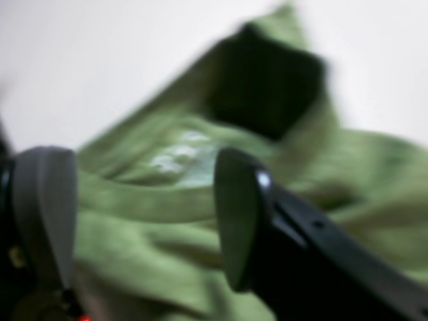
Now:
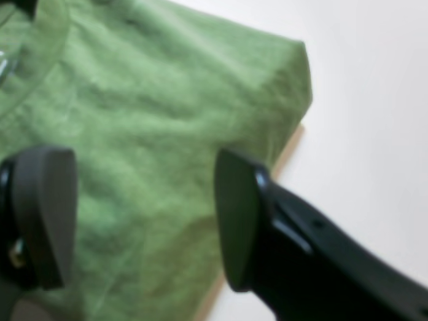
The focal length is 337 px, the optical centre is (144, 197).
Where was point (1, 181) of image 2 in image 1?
on the gripper
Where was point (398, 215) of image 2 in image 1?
out of view
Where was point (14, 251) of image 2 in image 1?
on the gripper
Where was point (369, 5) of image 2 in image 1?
out of view
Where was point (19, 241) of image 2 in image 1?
on the gripper
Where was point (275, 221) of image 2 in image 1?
on the gripper
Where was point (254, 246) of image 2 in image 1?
on the gripper
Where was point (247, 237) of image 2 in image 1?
on the gripper
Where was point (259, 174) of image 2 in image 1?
on the gripper
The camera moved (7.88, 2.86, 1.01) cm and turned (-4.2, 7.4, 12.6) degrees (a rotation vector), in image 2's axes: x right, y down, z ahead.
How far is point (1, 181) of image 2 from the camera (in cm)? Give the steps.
In image 1: it moves with the camera, so can't triangulate
Depth by eye: about 8.2 cm
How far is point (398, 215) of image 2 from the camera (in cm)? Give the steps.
In image 1: out of view, so can't triangulate
Depth by eye: about 19.4 cm
